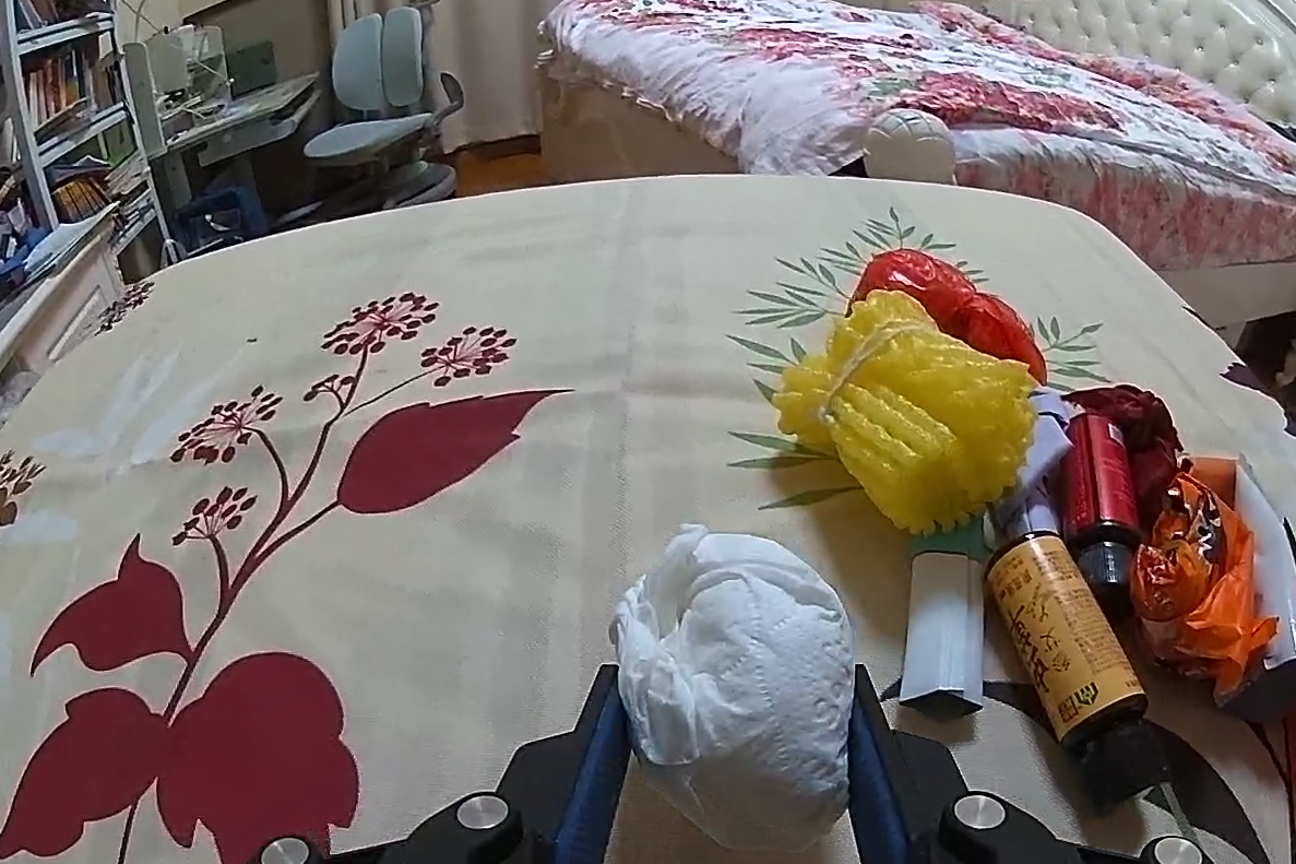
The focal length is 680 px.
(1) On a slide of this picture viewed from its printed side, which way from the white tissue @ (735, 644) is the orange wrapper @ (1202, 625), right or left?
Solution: right
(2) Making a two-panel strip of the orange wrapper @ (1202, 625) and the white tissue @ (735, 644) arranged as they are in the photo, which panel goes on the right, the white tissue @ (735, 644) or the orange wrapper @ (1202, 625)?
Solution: the orange wrapper
